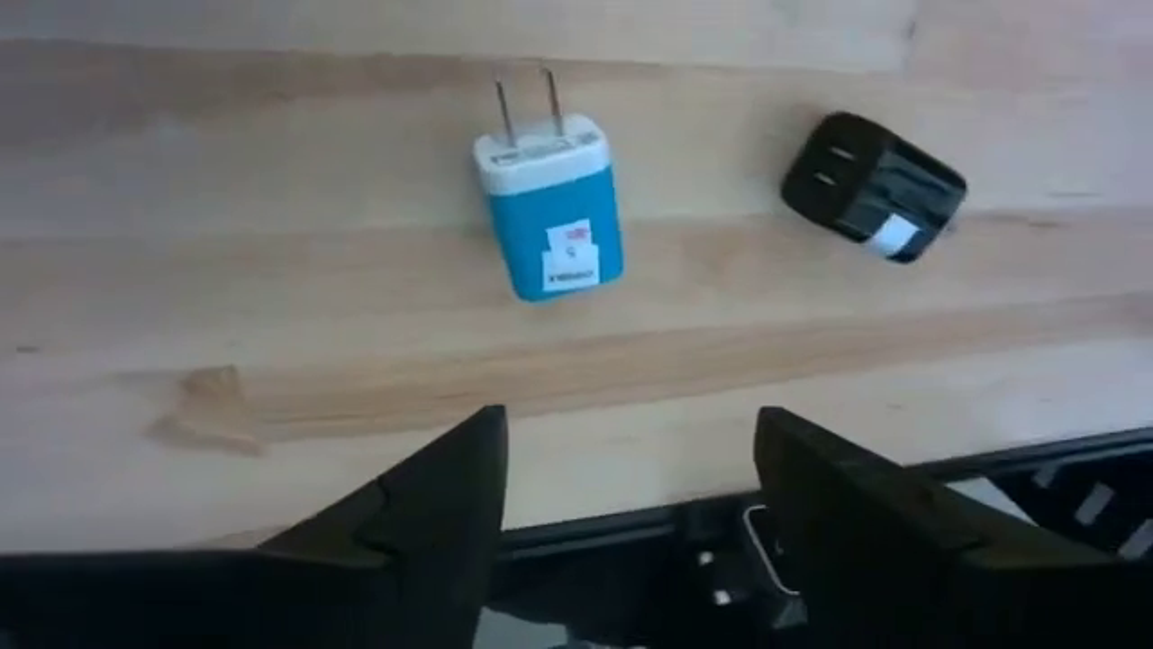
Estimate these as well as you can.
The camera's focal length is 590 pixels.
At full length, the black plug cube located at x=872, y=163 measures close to 4.9 cm.
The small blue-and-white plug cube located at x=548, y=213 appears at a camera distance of 14.3 cm.
